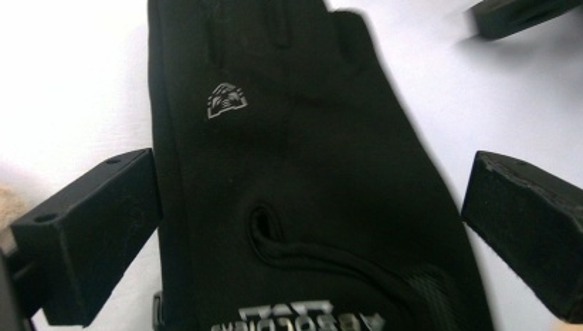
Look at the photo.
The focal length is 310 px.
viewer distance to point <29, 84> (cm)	15.4
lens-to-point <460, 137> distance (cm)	15.6
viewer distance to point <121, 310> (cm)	11.7
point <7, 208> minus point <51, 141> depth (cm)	-2.8
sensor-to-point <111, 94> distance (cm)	15.4
